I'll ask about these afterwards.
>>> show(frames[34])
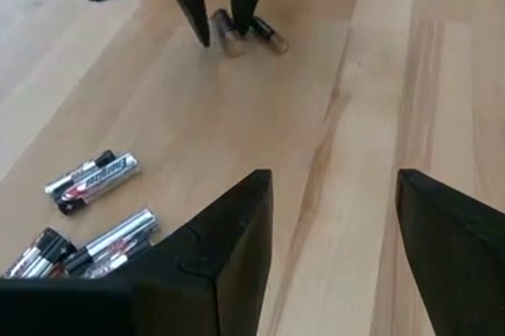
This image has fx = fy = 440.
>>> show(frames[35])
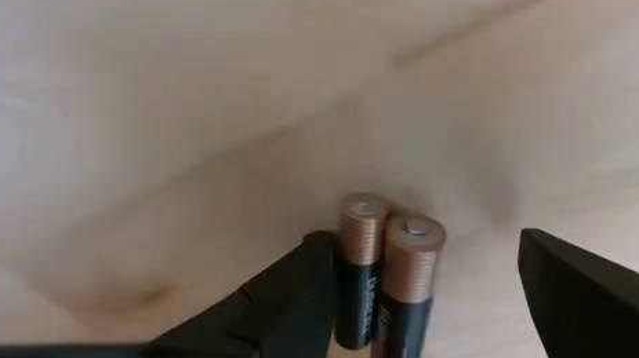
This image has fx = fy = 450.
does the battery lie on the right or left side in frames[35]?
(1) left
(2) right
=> (2) right
